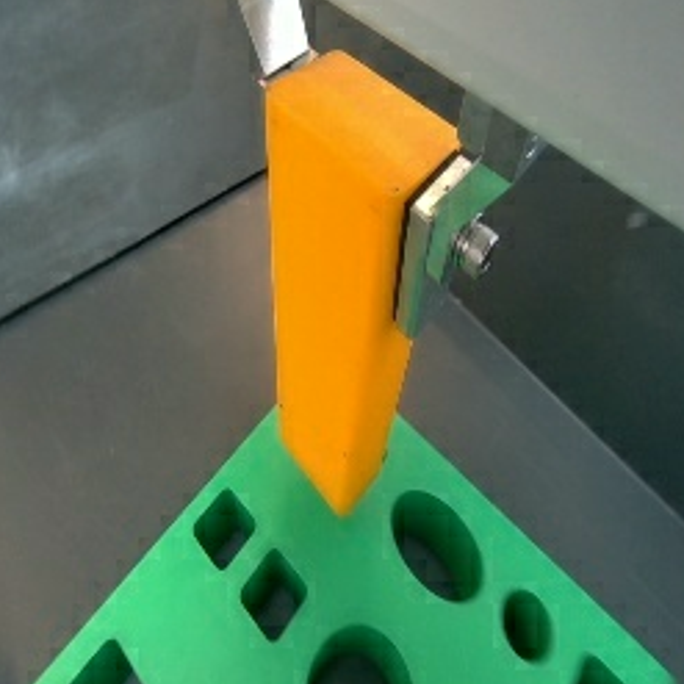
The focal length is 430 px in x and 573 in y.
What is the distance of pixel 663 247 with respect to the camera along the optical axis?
0.28 metres

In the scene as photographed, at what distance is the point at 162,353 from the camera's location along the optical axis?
13.92 inches

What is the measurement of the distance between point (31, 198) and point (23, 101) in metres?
0.06

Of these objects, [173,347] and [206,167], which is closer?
[173,347]

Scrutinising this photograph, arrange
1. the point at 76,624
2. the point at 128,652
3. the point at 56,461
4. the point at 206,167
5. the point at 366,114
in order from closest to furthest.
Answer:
the point at 366,114 < the point at 128,652 < the point at 76,624 < the point at 56,461 < the point at 206,167

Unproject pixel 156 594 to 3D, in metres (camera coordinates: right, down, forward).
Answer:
(-0.096, 0.098, 0.220)

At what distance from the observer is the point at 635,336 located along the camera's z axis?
12.00 inches

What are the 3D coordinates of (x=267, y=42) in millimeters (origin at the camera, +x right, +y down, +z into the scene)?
(-22, -66, 126)

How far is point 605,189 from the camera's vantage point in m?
0.30

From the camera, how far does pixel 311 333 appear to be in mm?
160

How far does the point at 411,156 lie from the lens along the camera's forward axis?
4.52 inches

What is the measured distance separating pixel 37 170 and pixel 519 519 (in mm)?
446

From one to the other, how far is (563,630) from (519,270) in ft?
0.66

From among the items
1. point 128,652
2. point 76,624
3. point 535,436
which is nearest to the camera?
point 128,652

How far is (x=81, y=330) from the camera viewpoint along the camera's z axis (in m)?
0.36

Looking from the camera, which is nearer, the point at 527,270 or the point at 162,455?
the point at 162,455

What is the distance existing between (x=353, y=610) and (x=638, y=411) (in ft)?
0.78

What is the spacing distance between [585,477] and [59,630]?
1.186 feet

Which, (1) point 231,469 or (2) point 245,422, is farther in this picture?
(2) point 245,422

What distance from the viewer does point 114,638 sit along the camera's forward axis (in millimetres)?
209

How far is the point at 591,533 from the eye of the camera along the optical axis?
304 millimetres

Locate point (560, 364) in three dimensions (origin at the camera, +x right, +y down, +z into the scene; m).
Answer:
(0.174, 0.013, 0.347)

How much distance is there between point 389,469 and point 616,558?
0.17 m
